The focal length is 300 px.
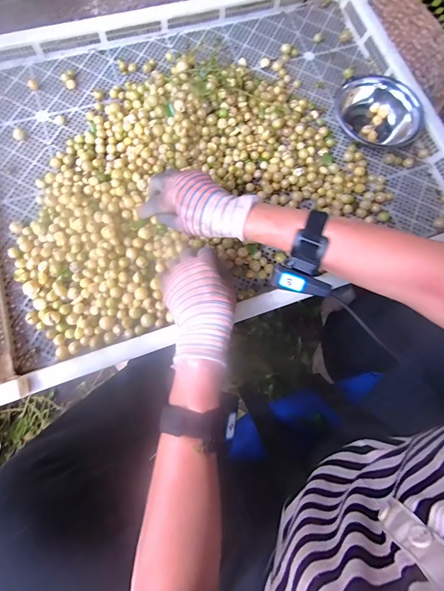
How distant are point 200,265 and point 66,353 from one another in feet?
0.777

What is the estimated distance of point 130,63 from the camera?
0.498m

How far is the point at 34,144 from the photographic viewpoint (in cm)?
46.7

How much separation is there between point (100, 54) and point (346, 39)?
50.2cm

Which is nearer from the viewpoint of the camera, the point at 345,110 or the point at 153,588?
the point at 153,588

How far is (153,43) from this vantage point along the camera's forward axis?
1.696 feet

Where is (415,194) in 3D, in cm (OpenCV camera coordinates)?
(34.1, -18.7, 54.3)

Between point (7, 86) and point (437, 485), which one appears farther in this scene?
point (7, 86)

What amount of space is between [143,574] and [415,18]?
4.046 ft

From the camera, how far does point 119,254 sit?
44.0cm

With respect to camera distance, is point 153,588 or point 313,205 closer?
point 153,588

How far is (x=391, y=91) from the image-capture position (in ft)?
1.705

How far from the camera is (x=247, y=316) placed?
1.427ft

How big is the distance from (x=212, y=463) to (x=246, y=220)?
0.250 meters

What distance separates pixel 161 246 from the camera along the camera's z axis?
462mm

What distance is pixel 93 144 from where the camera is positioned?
1.554 feet

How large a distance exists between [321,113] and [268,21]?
9.68 inches

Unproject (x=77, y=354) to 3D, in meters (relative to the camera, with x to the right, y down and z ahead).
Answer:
(-0.203, 0.075, 0.427)

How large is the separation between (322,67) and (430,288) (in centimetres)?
52.0

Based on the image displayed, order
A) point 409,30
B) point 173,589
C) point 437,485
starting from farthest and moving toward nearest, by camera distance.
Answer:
point 409,30 > point 173,589 > point 437,485

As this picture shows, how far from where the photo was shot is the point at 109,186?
44.9 cm

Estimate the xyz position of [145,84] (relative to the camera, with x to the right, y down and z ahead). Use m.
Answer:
(-0.137, -0.376, 0.475)

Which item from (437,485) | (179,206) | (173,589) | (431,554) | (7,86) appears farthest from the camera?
(7,86)
